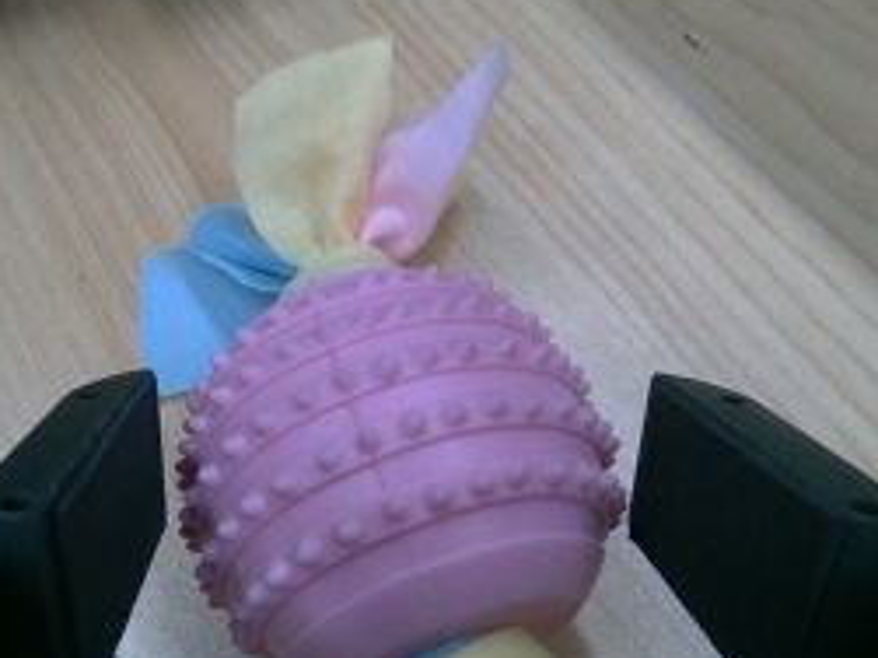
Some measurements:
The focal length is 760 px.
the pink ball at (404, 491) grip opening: 48 mm
